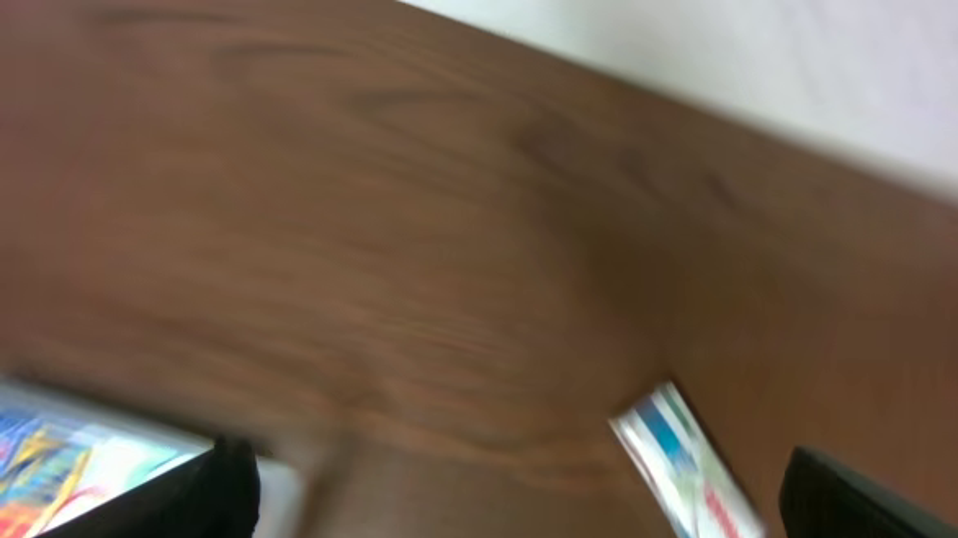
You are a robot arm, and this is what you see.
Q1. tcp to the small white-and-blue box seen at (687, 481) along the approach axis, how far
Give it in inches.
A1. About 8.6 in

Q2. Relative to my fingertips, how far to the side is the small white-and-blue box seen at (687, 481)? Give it in inches.
A2. 4.7 in to the right

